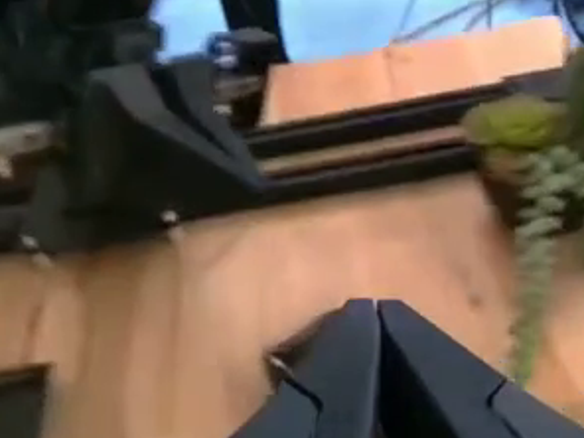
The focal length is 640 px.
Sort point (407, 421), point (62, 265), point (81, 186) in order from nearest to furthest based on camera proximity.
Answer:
point (407, 421)
point (81, 186)
point (62, 265)

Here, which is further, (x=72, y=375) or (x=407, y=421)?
(x=72, y=375)

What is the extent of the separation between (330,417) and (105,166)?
22.8 cm

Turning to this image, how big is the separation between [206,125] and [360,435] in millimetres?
228

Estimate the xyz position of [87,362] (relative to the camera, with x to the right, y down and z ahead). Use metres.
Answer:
(-0.136, 0.096, 0.433)

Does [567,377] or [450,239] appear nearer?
[567,377]

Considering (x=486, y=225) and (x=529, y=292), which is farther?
(x=486, y=225)

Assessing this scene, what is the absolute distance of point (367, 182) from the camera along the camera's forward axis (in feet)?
1.63

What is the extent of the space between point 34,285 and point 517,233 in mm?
353

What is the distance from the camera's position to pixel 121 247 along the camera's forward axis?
1.651 feet

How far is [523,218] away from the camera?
388mm

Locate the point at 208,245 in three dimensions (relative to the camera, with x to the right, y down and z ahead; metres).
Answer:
(-0.062, 0.020, 0.486)

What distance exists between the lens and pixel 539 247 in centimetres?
38.3

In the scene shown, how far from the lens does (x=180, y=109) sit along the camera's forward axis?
0.28 m

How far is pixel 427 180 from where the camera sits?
1.606 ft

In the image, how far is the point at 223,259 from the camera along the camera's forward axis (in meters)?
0.47

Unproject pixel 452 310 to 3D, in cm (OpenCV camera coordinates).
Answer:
(10.3, 5.8, 40.4)

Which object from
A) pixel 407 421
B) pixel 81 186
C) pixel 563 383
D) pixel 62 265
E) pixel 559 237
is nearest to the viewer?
pixel 407 421

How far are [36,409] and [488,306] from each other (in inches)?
11.52

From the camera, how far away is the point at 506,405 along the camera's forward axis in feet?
0.22

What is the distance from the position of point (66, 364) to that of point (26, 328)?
0.05 m

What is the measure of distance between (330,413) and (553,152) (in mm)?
356

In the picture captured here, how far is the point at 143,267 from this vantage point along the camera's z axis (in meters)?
0.48
